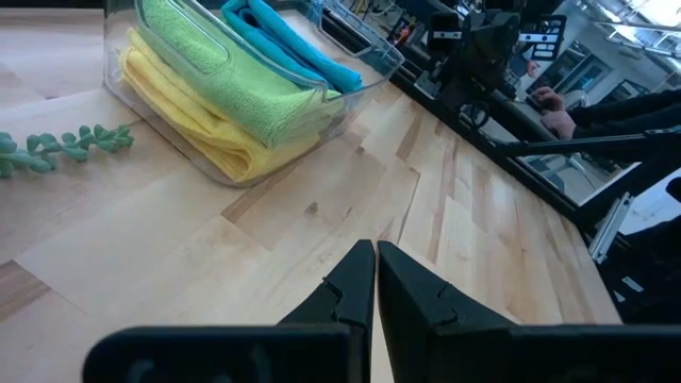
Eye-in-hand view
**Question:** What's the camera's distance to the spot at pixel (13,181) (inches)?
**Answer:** 5.8 in

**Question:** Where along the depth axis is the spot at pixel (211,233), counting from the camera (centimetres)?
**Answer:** 18.1 cm

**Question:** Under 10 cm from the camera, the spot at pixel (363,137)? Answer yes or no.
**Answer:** no

